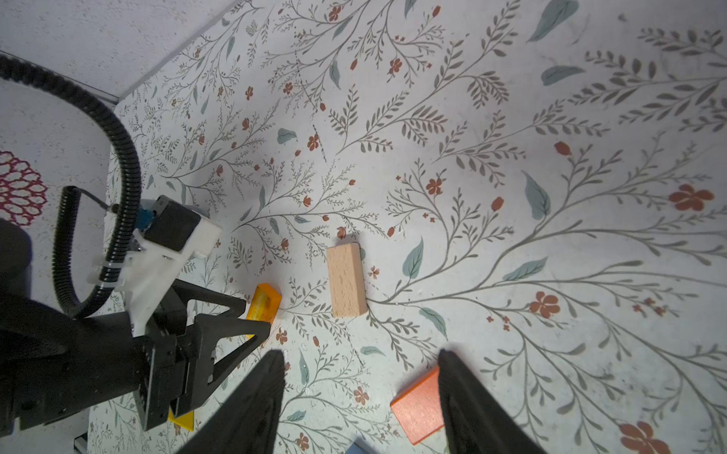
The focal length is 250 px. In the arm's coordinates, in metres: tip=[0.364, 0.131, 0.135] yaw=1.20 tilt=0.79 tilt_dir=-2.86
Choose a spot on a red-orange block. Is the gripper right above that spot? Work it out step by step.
Red-orange block: at (415, 405)
Going straight down, the gripper lands at: (440, 309)
Gap right in the image ≈ -0.018 m
Gap up in the image ≈ -0.064 m
Image right, in the arm's axes = (cos(yaw), sin(yaw)) = (cos(1.20), sin(1.20)) = (0.362, 0.932)
Image up, in the arm's axes = (-sin(yaw), cos(yaw)) = (-0.932, 0.362)
Move = gap right · image right + gap up · image up = -0.018 · (0.362, 0.932) + (-0.064) · (-0.932, 0.362) = (0.053, -0.040) m
New position = tip + move = (0.364, 0.131) + (0.053, -0.040) = (0.417, 0.091) m
Length of the move = √(0.053² + (-0.040)²) = 0.066 m
Lined up (within 0.02 m)? 0.066 ≥ 0.02, so no
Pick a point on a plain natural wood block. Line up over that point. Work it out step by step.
Plain natural wood block: at (342, 256)
Going straight down, the gripper lands at: (440, 309)
Gap right in the image ≈ -0.082 m
Gap up in the image ≈ 0.040 m
Image right, in the arm's axes = (cos(yaw), sin(yaw)) = (cos(1.20), sin(1.20)) = (0.362, 0.932)
Image up, in the arm's axes = (-sin(yaw), cos(yaw)) = (-0.932, 0.362)
Move = gap right · image right + gap up · image up = -0.082 · (0.362, 0.932) + 0.040 · (-0.932, 0.362) = (-0.067, -0.062) m
New position = tip + move = (0.364, 0.131) + (-0.067, -0.062) = (0.297, 0.069) m
Length of the move = √((-0.067)² + (-0.062)²) = 0.091 m
Already lined up (within 0.02 m)? 0.091 ≥ 0.02, so no
